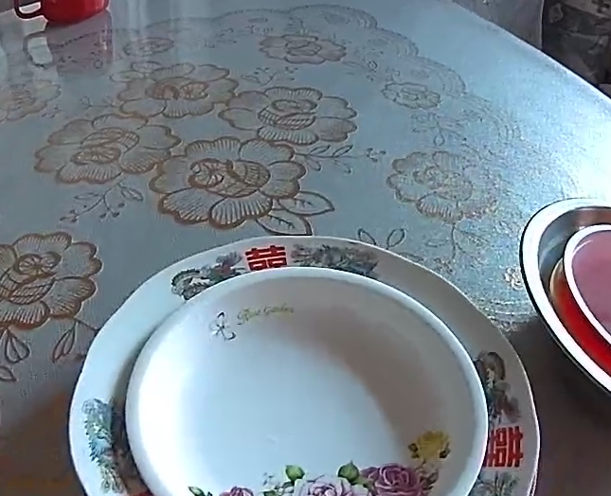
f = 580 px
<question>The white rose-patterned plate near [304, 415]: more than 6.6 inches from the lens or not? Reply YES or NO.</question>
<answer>YES</answer>
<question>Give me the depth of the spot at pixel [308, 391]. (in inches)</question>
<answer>10.5</answer>
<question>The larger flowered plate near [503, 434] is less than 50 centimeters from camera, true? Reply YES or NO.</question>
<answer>YES</answer>
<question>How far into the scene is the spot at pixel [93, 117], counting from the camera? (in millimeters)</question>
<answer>480</answer>
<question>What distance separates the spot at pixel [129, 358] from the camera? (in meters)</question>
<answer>0.247</answer>
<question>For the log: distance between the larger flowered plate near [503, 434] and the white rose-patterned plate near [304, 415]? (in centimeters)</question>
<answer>9.0</answer>
